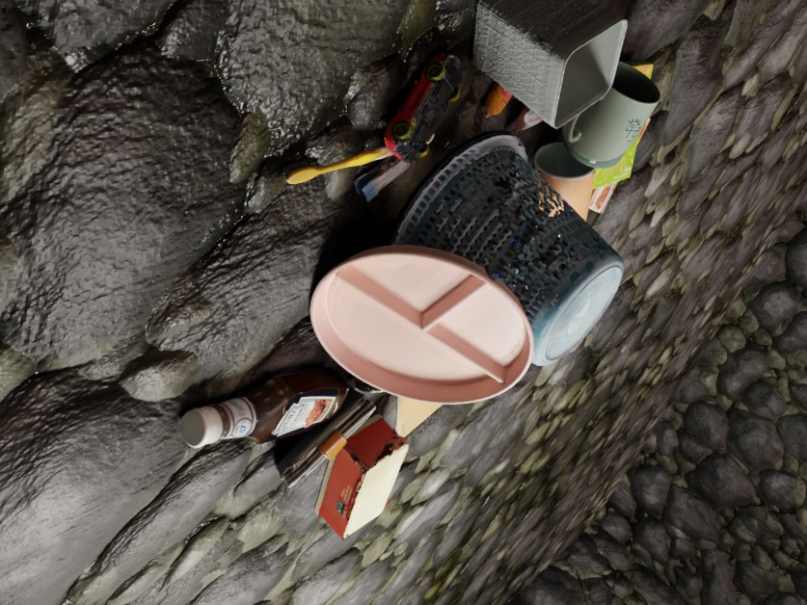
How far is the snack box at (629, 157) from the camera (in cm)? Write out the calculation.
Opposite edges: (651, 63), (609, 186)
Actual size ≈ 16.6 cm
Size in pixels = √((651 − 609)² + (186 − 63)²) = 130 px
Focal length ≈ 880 px
Distance = focal length × actual size / size in pixels = 880 × 16.6 / 130 = 112.4 cm
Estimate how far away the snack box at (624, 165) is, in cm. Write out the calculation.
Opposite edges: (646, 127), (588, 207)
Actual size ≈ 13.7 cm
Size in pixels = √((646 − 588)² + (207 − 127)²) = 99 px
Distance = focal length × actual size / size in pixels = 880 × 13.7 / 99 = 121.8 cm
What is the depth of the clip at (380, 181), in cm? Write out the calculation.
Opposite edges: (365, 200), (410, 162)
Actual size ≈ 5.6 cm
Size in pixels = √((410 − 365)² + (200 − 162)²) = 59 px
Distance = focal length × actual size / size in pixels = 880 × 5.6 / 59 = 83.5 cm
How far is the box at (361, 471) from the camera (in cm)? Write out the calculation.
Opposite edges: (396, 432), (326, 525)
Actual size ≈ 15.7 cm
Size in pixels = √((396 − 326)² + (525 − 432)²) = 116 px
Distance = focal length × actual size / size in pixels = 880 × 15.7 / 116 = 119.1 cm
